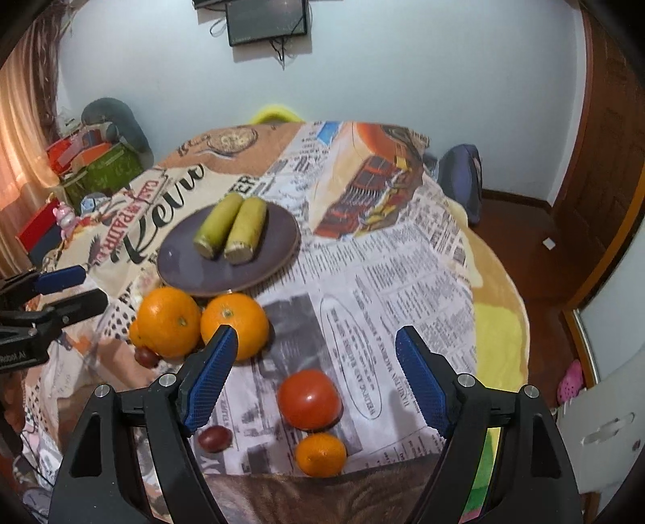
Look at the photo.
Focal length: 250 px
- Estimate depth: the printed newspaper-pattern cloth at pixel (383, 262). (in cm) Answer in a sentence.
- Measured from the camera, the printed newspaper-pattern cloth at pixel (383, 262) is 28.3 cm away.
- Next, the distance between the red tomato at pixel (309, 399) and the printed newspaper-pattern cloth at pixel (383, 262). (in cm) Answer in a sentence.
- Going straight from the red tomato at pixel (309, 399) to the printed newspaper-pattern cloth at pixel (383, 262) covers 18.1 cm.
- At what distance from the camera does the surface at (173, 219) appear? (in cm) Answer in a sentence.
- The distance between the camera and the surface at (173, 219) comes out to 37.9 cm.
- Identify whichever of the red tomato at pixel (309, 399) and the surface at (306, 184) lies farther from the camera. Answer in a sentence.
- In this photo, of the red tomato at pixel (309, 399) and the surface at (306, 184), the more distant one is the surface at (306, 184).
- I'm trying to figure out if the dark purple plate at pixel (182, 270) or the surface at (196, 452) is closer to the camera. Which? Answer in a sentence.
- Of the surface at (196, 452) and the dark purple plate at pixel (182, 270), the one nearer the lens is the surface at (196, 452).
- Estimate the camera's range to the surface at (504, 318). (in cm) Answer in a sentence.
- The surface at (504, 318) appears at a camera distance of 23.5 cm.
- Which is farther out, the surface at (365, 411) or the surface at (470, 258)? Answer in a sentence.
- Comparing the surface at (470, 258) and the surface at (365, 411), the more distant object is the surface at (470, 258).
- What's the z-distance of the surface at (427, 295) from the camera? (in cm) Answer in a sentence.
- The photo places the surface at (427, 295) at a depth of 25.0 cm.
